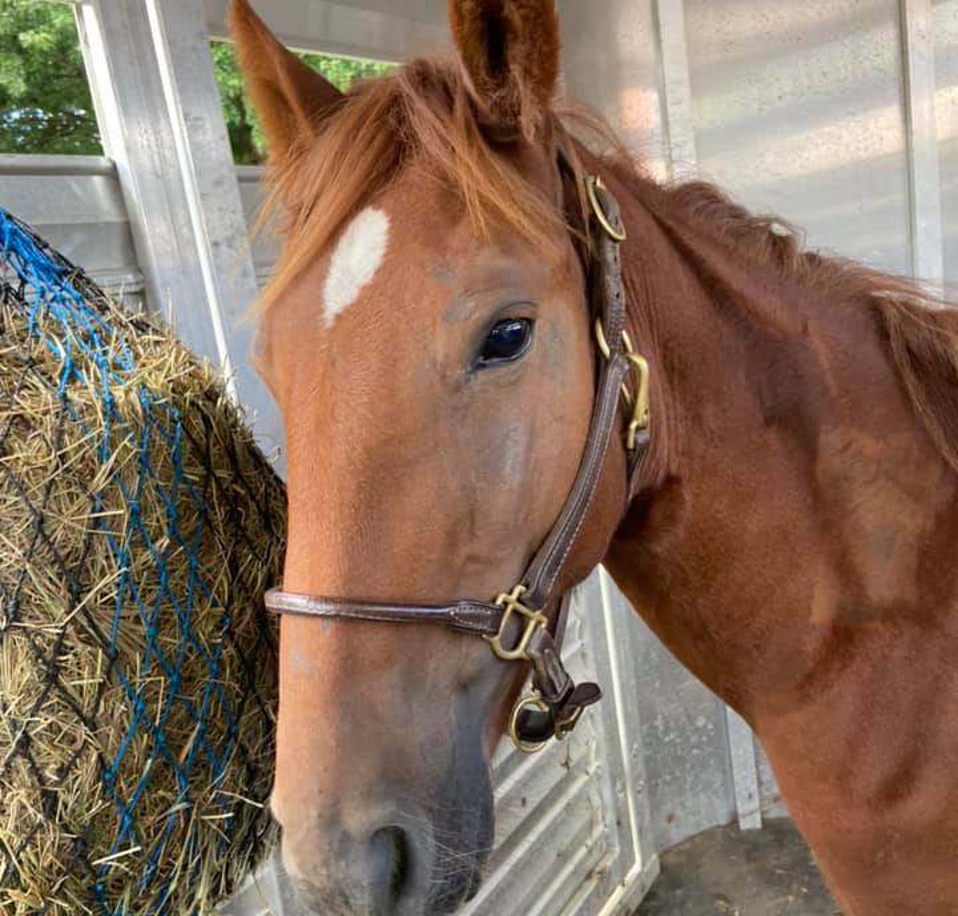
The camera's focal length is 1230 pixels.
What's the overall length of the brass buckle at (639, 382)? Use inches. 3.3 inches.
